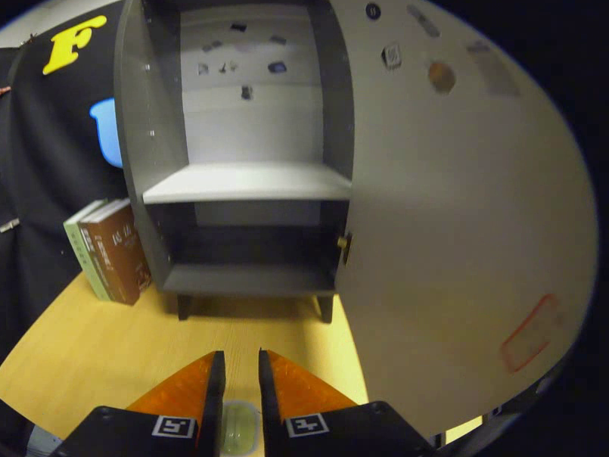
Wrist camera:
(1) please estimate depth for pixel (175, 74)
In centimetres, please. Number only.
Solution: 39
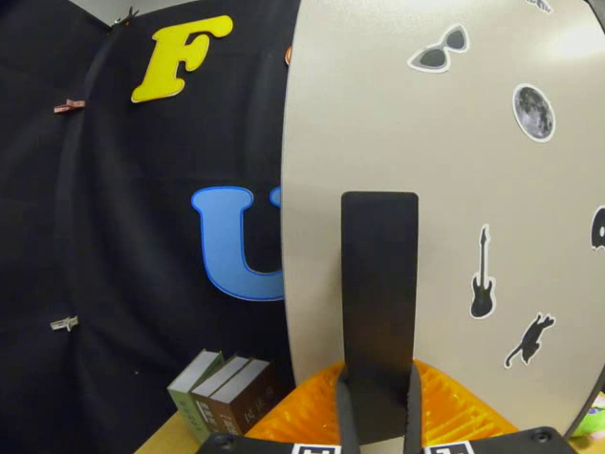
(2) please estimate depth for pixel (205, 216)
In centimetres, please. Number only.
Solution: 71
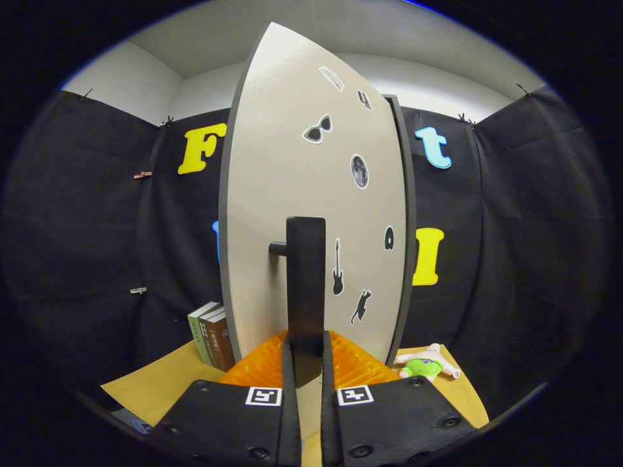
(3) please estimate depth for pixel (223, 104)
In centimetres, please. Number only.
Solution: 90
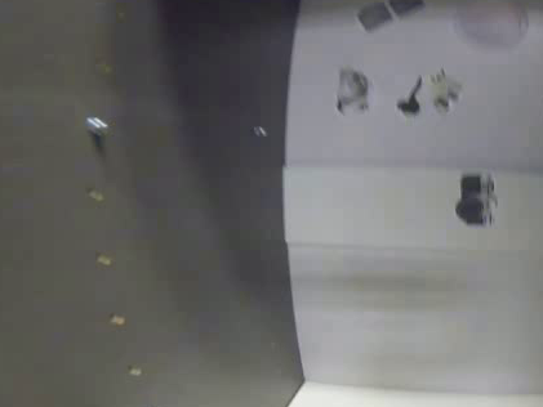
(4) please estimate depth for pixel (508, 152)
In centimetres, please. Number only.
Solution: 28
